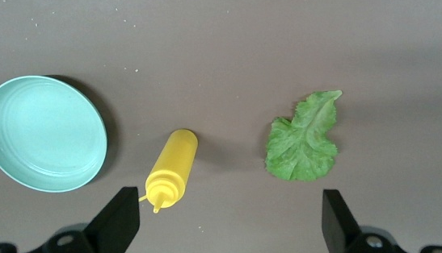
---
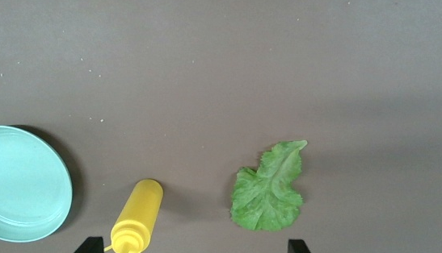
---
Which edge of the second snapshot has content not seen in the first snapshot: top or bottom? top
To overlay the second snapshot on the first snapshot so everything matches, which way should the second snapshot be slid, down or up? up
